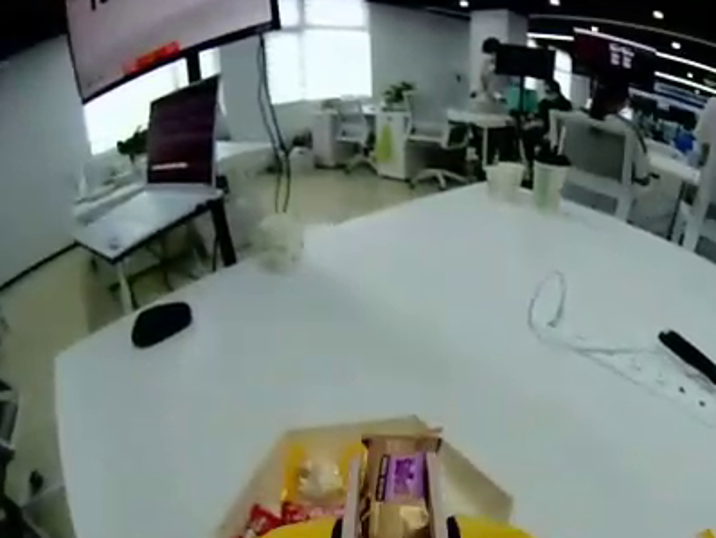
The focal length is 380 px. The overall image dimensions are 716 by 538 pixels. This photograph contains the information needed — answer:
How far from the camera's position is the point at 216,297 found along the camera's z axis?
571 mm

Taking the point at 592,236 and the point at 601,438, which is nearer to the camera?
the point at 601,438

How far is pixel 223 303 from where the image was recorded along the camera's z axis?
1.815ft

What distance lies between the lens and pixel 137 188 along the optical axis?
1.720 meters

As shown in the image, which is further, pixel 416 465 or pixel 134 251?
pixel 134 251

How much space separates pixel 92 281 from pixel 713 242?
4000 millimetres

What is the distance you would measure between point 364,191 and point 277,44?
2.498 metres

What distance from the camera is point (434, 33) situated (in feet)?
16.898

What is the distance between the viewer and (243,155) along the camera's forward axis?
2034 millimetres

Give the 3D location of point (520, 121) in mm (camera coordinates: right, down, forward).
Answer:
(1606, -1598, 3483)

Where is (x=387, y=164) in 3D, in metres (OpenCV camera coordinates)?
(0.297, -1.132, 3.990)

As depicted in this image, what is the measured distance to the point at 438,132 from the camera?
3505mm

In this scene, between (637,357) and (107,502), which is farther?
(637,357)

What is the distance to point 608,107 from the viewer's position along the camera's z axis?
1.359m

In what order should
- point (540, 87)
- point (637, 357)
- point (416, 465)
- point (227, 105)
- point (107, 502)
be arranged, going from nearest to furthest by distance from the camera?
point (416, 465) → point (107, 502) → point (637, 357) → point (540, 87) → point (227, 105)

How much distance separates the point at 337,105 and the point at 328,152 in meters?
0.645

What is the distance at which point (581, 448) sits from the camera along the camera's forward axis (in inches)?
10.88

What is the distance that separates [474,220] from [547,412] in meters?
0.531

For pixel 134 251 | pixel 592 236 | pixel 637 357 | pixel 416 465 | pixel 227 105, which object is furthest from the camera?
pixel 227 105

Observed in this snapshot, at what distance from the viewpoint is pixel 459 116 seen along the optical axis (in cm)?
342.3

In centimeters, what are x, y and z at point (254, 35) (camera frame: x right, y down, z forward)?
(-17.9, -40.1, 53.8)

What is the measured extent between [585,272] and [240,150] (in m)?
2.018

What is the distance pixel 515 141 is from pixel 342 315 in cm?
380.4
